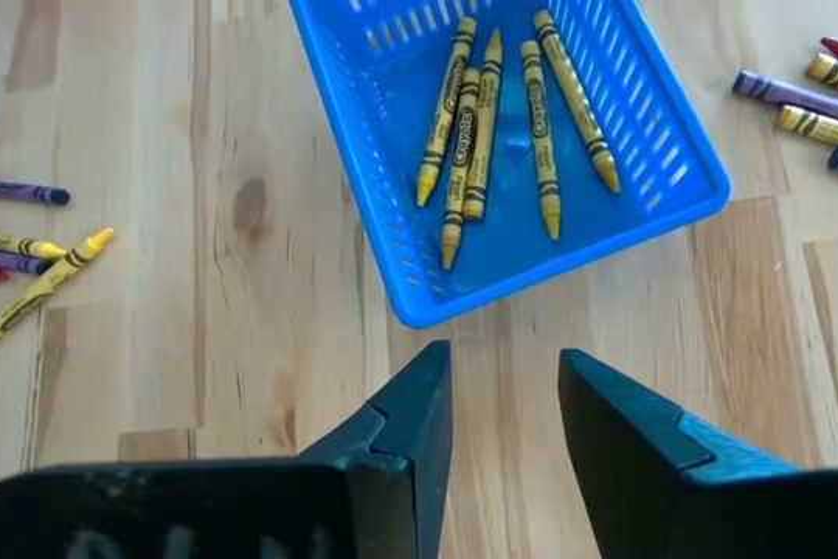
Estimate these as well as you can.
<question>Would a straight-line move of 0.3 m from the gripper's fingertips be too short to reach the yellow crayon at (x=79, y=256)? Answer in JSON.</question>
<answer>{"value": false}</answer>
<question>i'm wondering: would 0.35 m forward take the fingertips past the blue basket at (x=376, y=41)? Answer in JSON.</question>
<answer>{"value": true}</answer>
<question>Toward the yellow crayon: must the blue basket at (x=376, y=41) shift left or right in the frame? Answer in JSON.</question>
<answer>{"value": "left"}</answer>
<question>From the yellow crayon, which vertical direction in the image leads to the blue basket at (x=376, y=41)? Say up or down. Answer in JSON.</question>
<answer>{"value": "up"}</answer>
